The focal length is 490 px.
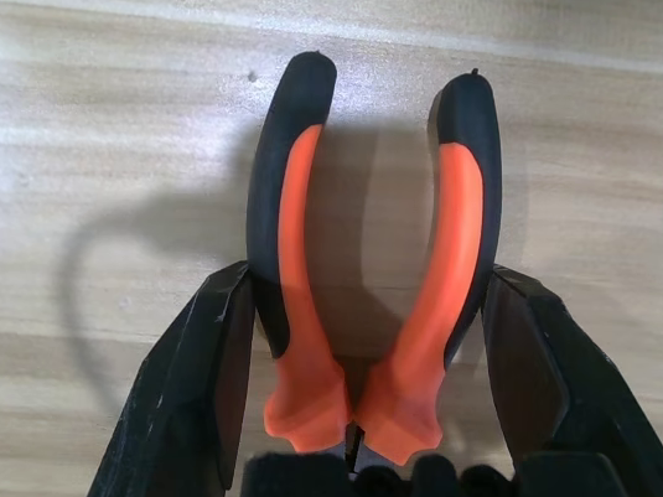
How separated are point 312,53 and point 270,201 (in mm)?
37

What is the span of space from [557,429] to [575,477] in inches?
0.81

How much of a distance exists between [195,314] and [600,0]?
12.1cm

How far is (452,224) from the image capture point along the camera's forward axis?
4.37 inches

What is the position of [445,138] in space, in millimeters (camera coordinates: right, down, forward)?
(26, -25, 112)

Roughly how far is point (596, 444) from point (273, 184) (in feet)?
0.26

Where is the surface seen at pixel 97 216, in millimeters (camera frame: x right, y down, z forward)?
(-57, -8, 120)

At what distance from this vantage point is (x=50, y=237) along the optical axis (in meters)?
0.12

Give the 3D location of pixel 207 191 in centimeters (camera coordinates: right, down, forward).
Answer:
(-3.0, -1.4, 12.1)

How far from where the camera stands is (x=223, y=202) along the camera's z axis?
12.1cm

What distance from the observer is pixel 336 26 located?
11.8 centimetres

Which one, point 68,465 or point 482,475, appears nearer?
point 482,475

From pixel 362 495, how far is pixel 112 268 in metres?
0.09

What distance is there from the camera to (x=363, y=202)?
12.3cm

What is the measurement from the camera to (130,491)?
6.3 centimetres

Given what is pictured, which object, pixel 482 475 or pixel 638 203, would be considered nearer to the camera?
pixel 482 475

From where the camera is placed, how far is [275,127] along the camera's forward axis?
0.361 ft

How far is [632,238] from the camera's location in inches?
4.97

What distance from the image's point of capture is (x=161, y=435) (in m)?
0.07

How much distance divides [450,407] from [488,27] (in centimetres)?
9.8
